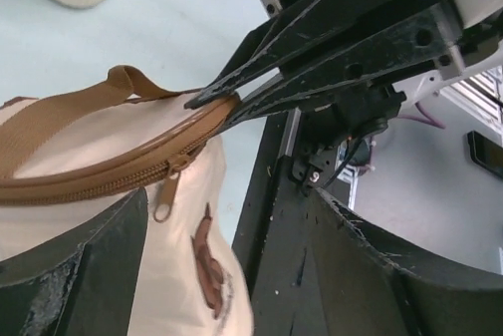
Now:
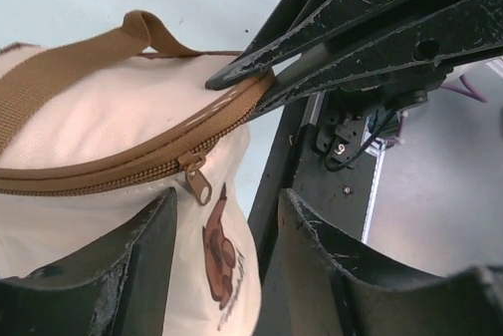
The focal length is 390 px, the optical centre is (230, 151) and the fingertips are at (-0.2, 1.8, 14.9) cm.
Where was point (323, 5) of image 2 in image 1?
[272, 40]
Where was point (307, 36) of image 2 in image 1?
[262, 64]
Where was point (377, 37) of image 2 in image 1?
[316, 63]
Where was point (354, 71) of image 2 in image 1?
[300, 89]
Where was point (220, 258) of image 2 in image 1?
[209, 272]
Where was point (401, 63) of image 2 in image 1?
[337, 82]
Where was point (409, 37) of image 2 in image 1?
[340, 62]
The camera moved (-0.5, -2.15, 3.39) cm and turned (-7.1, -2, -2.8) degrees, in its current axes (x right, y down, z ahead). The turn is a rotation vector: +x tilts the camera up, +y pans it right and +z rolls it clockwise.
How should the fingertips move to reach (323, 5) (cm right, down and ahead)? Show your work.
In image 1: (272, 40)
Lens distortion: small
With the camera's turn undone = (272, 40) rotated by (7.1, 2, 2.8) degrees = (295, -12)
Parallax in x = 295 − 323 = -28 px
Pixels from centre = 295 − 230 = 65 px
Depth = (focal length × move right − pixels from centre × move ahead) / parallax = (390 × (-0.5) − 65 × 3.39) / (-28) = (-195 − 220.35) / (-28) = -415.35 / (-28) = 14.8 cm
Right of the camera = (x − centre x) × depth / focal length = (323 − 230) × 14.8 / 390 = 3.5 cm
Down from the camera = (y − centre y) × depth / focal length = (5 − 151) × 14.8 / 390 = -5.5 cm
From the fingertips = (right, down, depth) − fingertips = (3.5, -5.5, 14.8) − (-0.2, 1.8, 14.9) = (3.7, -7.3, -0.1) cm
If I closed now, would that point be between the fingertips? no
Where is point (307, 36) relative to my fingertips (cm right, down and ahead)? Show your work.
In image 1: (262, 64)
Lens distortion: small
With the camera's turn undone = (262, 64) rotated by (7.1, 2, 2.8) degrees = (283, 13)
Parallax in x = 283 − 307 = -24 px
Pixels from centre = 283 − 230 = 53 px
Depth = (focal length × move right − pixels from centre × move ahead) / parallax = (390 × (-0.5) − 53 × 3.39) / (-24) = (-195 − 179.67) / (-24) = -374.67 / (-24) = 15.6 cm
Right of the camera = (x − centre x) × depth / focal length = (307 − 230) × 15.6 / 390 = 3.1 cm
Down from the camera = (y − centre y) × depth / focal length = (36 − 151) × 15.6 / 390 = -4.6 cm
From the fingertips = (right, down, depth) − fingertips = (3.1, -4.6, 15.6) − (-0.2, 1.8, 14.9) = (3.3, -6.4, 0.7) cm
If I closed now, would that point be between the fingertips? no
